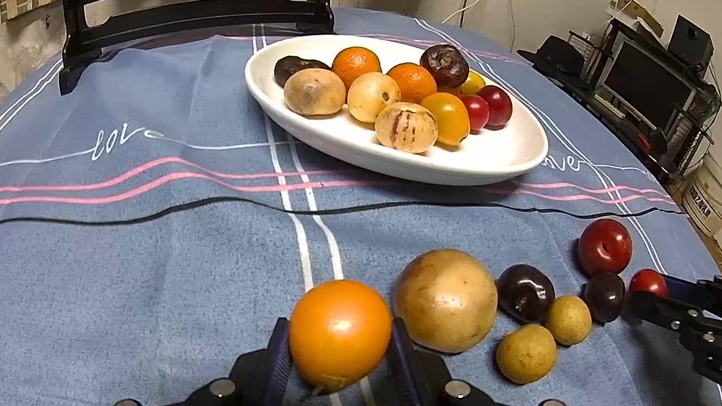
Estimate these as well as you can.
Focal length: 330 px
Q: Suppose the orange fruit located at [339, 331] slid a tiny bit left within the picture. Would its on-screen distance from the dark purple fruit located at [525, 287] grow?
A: Yes.
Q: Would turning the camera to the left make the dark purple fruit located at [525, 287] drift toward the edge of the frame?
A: Yes.
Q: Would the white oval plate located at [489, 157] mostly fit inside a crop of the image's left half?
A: No.
